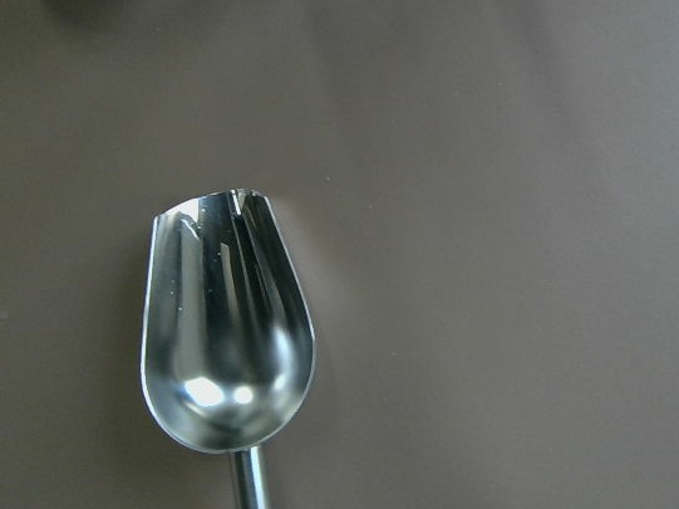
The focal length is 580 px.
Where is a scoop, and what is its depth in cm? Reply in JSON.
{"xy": [227, 363], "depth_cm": 33.2}
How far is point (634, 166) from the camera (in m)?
0.351
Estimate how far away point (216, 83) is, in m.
0.368
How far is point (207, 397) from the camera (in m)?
0.331
